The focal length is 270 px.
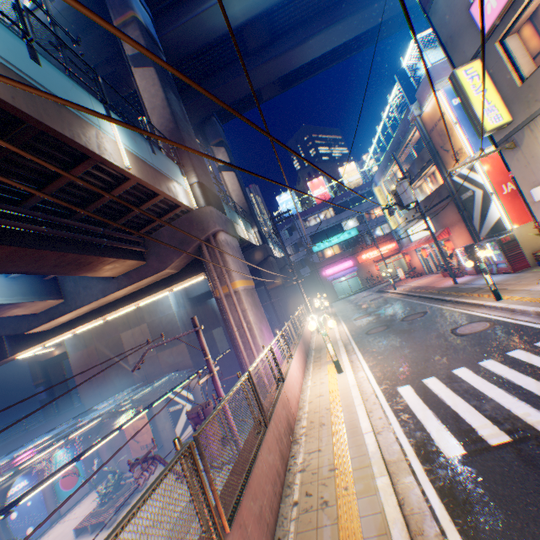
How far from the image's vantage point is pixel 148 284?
51.2 feet

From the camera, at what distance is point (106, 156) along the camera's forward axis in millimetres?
8320

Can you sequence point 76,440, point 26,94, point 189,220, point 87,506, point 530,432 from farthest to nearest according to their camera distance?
point 76,440, point 87,506, point 189,220, point 26,94, point 530,432

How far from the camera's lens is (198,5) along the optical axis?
63.0 ft

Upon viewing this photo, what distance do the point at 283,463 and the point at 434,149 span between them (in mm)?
20905

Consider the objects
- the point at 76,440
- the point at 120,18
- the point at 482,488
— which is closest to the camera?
the point at 482,488

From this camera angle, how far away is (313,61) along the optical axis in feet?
96.2

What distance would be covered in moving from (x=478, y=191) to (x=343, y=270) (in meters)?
29.2

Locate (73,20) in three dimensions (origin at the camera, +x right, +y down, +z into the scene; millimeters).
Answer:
(-12011, -15266, 16531)

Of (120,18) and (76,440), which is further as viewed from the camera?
(76,440)

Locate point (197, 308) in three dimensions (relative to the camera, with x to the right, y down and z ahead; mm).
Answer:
(-7882, 4195, 29500)

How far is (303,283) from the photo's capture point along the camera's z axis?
47.3 meters

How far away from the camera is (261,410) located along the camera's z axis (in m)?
5.55

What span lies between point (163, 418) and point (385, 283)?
32.5m

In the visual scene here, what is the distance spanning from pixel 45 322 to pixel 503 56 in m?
23.2

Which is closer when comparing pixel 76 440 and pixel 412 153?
pixel 412 153

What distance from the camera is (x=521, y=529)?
325cm

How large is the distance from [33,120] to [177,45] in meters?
20.0

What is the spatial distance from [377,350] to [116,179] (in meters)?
12.5

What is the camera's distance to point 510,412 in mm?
5176

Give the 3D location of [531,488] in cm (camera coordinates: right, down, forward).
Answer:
(355, 297, 366)

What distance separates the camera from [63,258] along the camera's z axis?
10.2 meters

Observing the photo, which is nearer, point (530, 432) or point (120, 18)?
point (530, 432)
